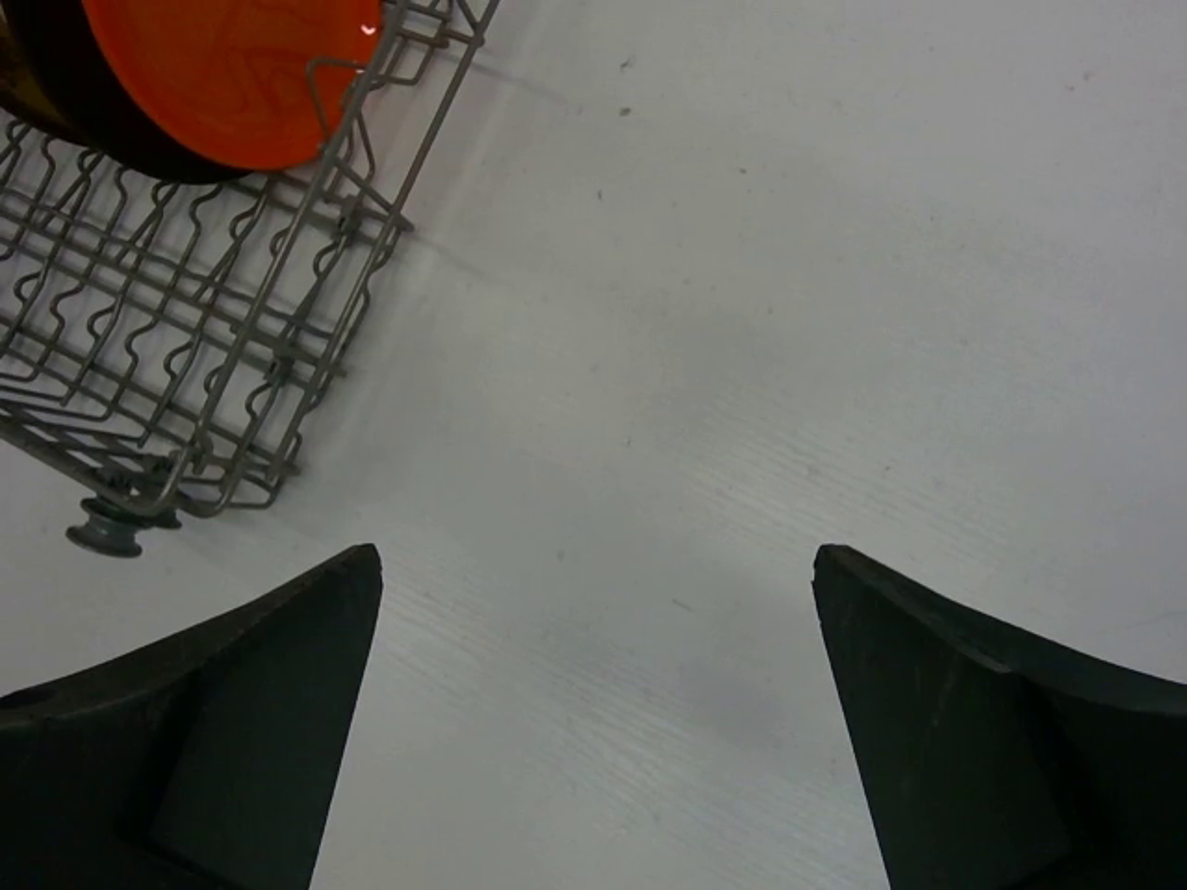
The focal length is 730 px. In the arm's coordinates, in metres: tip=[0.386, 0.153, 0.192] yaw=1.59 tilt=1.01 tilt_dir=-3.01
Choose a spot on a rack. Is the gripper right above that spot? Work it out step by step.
Rack: pixel (186, 353)
Spot straight below the gripper: (675, 564)
Offset right in the image ~ -0.269 m
Offset up in the image ~ 0.119 m
Image right, in the arm's axes = (cos(yaw), sin(yaw)) = (cos(1.59), sin(1.59)) = (-0.019, 1.000)
Image up, in the arm's axes = (-sin(yaw), cos(yaw)) = (-1.000, -0.019)
Move = offset right * image right + offset up * image up = -0.269 * (-0.019, 1.000) + 0.119 * (-1.000, -0.019) = (-0.114, -0.271) m
New position = tip + move = (0.386, 0.153) + (-0.114, -0.271) = (0.272, -0.118) m
Length of the move = sqrt((-0.114)**2 + (-0.271)**2) = 0.294 m
Lined up (within 0.02 m)? 0.294 >= 0.02, so no
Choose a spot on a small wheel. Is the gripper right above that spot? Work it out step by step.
Small wheel: pixel (106, 534)
Spot straight below the gripper: (675, 564)
Offset right in the image ~ -0.230 m
Offset up in the image ~ 0.014 m
Image right, in the arm's axes = (cos(yaw), sin(yaw)) = (cos(1.59), sin(1.59)) = (-0.019, 1.000)
Image up, in the arm's axes = (-sin(yaw), cos(yaw)) = (-1.000, -0.019)
Move = offset right * image right + offset up * image up = -0.230 * (-0.019, 1.000) + 0.014 * (-1.000, -0.019) = (-0.010, -0.230) m
New position = tip + move = (0.386, 0.153) + (-0.010, -0.230) = (0.376, -0.077) m
Length of the move = sqrt((-0.010)**2 + (-0.230)**2) = 0.230 m
Lined up (within 0.02 m)? 0.230 >= 0.02, so no
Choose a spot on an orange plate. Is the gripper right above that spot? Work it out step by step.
Orange plate: pixel (223, 75)
Spot straight below the gripper: (675, 564)
Offset right in the image ~ -0.205 m
Offset up in the image ~ 0.235 m
Image right, in the arm's axes = (cos(yaw), sin(yaw)) = (cos(1.59), sin(1.59)) = (-0.019, 1.000)
Image up, in the arm's axes = (-sin(yaw), cos(yaw)) = (-1.000, -0.019)
Move = offset right * image right + offset up * image up = -0.205 * (-0.019, 1.000) + 0.235 * (-1.000, -0.019) = (-0.231, -0.209) m
New position = tip + move = (0.386, 0.153) + (-0.231, -0.209) = (0.155, -0.056) m
Length of the move = sqrt((-0.231)**2 + (-0.209)**2) = 0.312 m
Lined up (within 0.02 m)? 0.312 >= 0.02, so no
